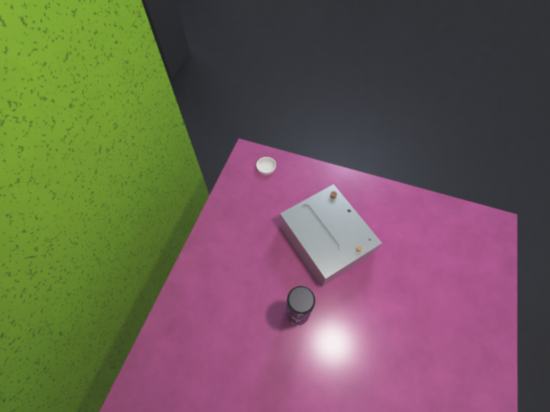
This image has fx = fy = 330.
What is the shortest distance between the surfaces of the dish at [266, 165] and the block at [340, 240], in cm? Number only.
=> 14.4
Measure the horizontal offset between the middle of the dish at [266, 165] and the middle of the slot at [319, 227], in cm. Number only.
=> 24.7
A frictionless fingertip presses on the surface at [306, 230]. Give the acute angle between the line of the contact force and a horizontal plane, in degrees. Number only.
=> 90
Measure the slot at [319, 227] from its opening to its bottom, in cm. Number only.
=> 0.4
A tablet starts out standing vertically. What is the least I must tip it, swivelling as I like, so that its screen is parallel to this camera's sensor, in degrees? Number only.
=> 61
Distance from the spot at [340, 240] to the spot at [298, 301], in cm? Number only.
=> 19.3
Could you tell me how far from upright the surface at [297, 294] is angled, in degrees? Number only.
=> 90
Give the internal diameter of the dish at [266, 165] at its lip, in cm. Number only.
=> 4.9
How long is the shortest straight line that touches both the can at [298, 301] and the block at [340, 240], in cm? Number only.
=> 5.5
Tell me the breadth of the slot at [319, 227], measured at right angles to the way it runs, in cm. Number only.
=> 2.4
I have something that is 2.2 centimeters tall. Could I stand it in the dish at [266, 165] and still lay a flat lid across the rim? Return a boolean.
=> false
